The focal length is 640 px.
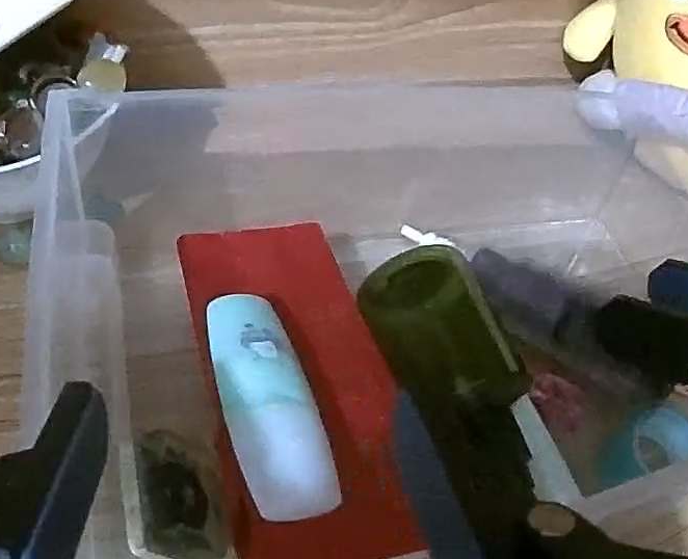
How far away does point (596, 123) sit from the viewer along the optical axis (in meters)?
0.263

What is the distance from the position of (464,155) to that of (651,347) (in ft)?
0.392

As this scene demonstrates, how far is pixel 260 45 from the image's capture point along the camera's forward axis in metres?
0.315

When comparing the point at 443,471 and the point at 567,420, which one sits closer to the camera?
the point at 443,471

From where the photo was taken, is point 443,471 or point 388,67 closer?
point 443,471

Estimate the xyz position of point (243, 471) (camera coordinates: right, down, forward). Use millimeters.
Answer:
(-23, 47, 150)

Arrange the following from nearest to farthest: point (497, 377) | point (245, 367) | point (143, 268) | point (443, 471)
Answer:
point (443, 471), point (245, 367), point (497, 377), point (143, 268)

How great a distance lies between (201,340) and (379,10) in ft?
0.732

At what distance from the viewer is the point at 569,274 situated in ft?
0.936

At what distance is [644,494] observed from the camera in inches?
5.12

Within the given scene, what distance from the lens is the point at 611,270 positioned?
0.292 m

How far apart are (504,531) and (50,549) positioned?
6.1 centimetres

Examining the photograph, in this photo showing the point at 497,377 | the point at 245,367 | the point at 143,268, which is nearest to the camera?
the point at 245,367

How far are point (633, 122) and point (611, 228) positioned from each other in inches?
2.25

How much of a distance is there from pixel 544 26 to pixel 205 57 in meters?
0.216

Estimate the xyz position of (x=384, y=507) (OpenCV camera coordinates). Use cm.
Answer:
(1.2, 6.0, 16.2)

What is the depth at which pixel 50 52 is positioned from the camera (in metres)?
0.226

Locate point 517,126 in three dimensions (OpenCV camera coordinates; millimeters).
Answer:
(72, -61, 251)

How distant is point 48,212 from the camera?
149 millimetres

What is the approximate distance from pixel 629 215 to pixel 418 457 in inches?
9.31

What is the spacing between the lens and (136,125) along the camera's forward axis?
0.199 meters

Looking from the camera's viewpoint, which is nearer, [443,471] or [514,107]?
[443,471]

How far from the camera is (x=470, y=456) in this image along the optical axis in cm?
9.4
